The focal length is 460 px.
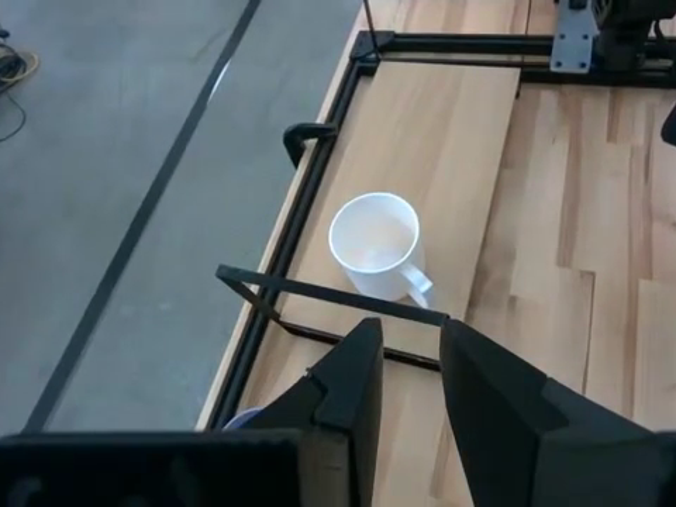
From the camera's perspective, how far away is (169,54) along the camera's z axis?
239.0 centimetres

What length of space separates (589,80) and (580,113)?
56 millimetres

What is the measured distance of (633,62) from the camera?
1.868ft

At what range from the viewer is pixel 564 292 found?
1.681 ft

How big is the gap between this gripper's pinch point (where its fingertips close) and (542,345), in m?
0.447

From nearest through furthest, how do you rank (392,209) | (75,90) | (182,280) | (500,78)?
(392,209) < (500,78) < (182,280) < (75,90)

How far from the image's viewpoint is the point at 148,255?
1796mm

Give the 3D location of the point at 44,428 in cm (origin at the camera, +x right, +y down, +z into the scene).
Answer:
(-97.8, 58.6, 157.3)

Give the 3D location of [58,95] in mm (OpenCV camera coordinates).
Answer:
(-1439, -818, 2450)

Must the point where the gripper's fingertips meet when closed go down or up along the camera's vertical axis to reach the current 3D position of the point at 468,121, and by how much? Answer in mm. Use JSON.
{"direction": "up", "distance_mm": 199}

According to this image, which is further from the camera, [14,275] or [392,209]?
[14,275]

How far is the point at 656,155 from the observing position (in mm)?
560

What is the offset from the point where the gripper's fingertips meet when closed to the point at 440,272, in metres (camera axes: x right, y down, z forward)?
(0.099, 0.001, 0.408)

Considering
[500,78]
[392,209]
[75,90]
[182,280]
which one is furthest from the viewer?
[75,90]

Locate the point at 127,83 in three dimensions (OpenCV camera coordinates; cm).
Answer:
(-104.9, -84.8, 235.5)

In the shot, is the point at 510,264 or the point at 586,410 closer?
the point at 586,410

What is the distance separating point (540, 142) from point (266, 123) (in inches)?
60.16

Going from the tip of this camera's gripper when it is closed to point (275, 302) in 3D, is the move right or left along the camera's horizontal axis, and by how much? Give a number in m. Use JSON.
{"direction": "left", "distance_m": 0.096}

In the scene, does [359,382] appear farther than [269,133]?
No

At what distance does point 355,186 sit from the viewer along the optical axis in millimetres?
609

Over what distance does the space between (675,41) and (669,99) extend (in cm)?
9.4

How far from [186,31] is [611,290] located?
100.21 inches

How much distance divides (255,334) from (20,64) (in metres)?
2.874

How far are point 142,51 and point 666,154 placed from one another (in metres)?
2.561

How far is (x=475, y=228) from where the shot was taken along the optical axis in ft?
1.738

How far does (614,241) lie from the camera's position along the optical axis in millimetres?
522

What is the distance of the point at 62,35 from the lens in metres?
2.725
